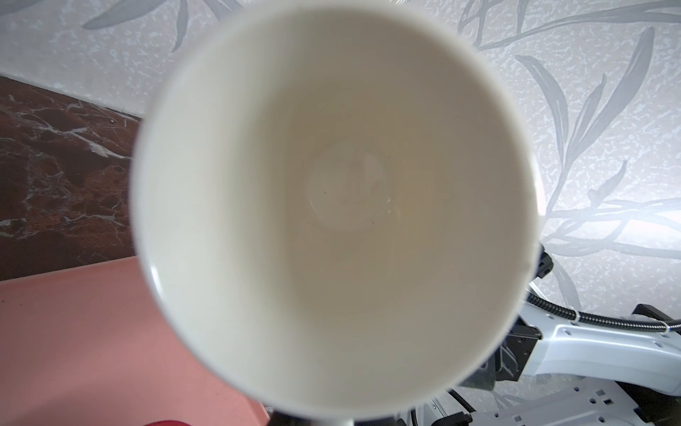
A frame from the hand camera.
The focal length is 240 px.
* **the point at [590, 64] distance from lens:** 21.3 inches
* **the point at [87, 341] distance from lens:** 8.5 inches
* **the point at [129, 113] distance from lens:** 17.4 inches
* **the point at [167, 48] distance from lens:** 17.0 inches
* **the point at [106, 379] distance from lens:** 8.3 inches
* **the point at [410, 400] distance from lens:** 2.1 inches
